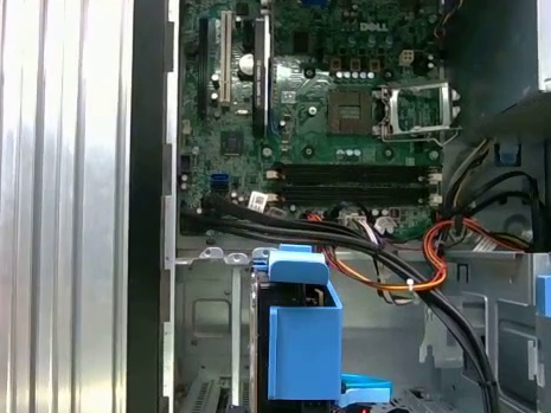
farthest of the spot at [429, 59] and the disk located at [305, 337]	the spot at [429, 59]
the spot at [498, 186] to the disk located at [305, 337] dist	0.40 metres
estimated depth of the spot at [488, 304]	0.35 metres
